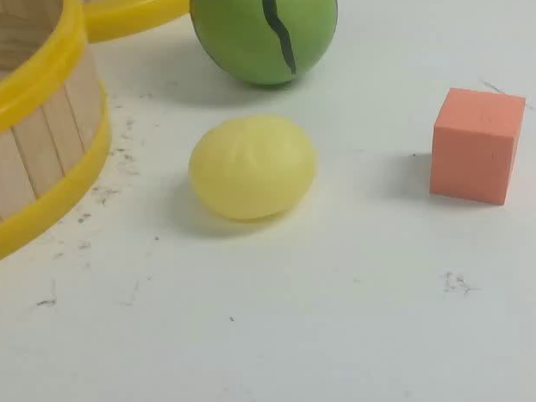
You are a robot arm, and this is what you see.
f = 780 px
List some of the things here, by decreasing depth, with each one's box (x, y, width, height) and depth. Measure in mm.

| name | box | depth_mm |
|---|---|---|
| orange cube block | [430, 88, 96, 117] | 322 |
| yellow lemon | [190, 115, 126, 105] | 318 |

